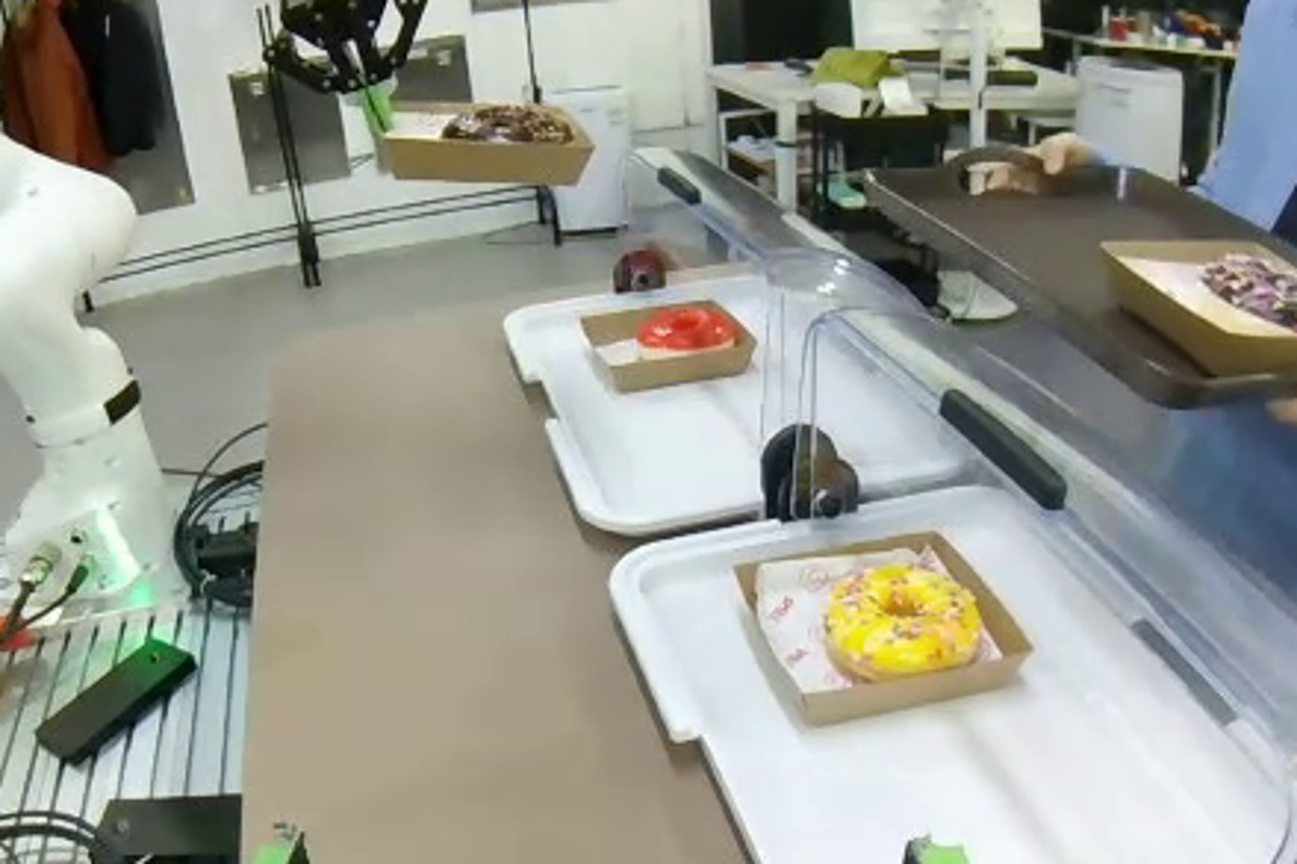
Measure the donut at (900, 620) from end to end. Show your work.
True span ~ 9.1 cm
Opposite edges: (826, 623), (980, 623)
Apparent span = 980 - 826 = 154 px
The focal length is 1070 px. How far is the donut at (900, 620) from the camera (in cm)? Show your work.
Distance = focal length * true span / apparent span = 1070 * 9.1 / 154 = 63.2 cm
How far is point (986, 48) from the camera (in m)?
2.512
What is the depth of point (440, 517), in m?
0.813
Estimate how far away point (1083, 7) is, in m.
3.928
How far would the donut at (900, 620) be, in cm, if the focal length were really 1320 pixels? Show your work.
Distance = focal length * true span / apparent span = 1320 * 9.1 / 154 = 78.0 cm
